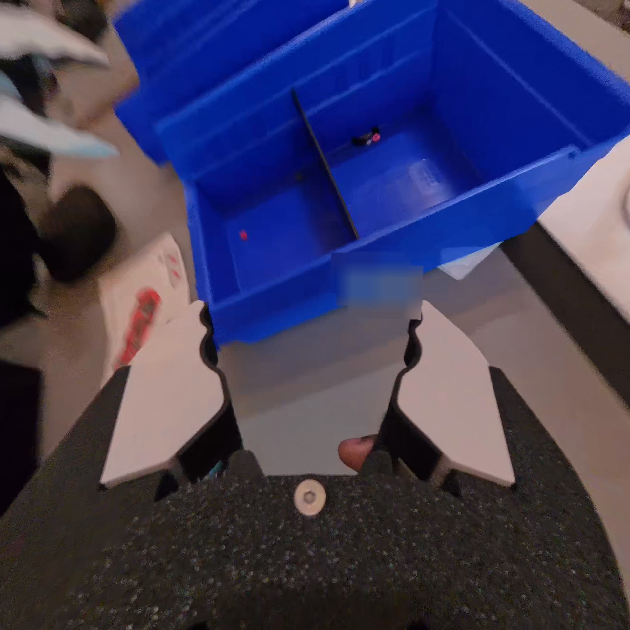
[INFO] range to the booklet seen at 146,300: 34cm
[INFO] range to the surface at 131,420: 7cm
[INFO] range to the table seen at 306,392: 24cm
[INFO] range to the surface at 280,355: 26cm
[INFO] range to the divided bin seen at 511,102: 19cm
[INFO] range to the surface at 541,128: 18cm
